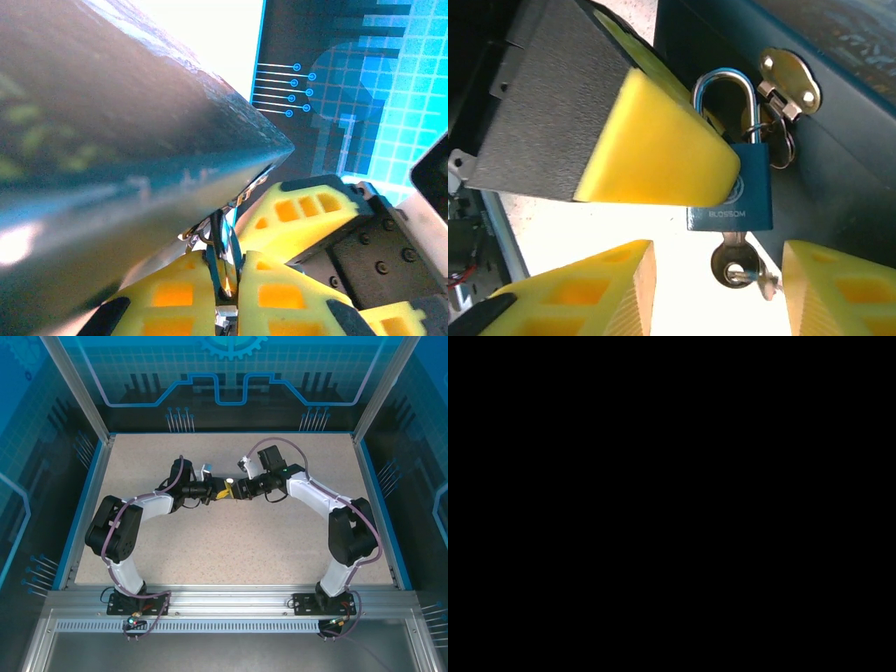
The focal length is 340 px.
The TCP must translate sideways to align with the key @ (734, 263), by 0.5 cm to the right.
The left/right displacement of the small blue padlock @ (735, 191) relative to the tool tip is 0.5 cm to the right.
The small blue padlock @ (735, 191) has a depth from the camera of 10.1 cm.
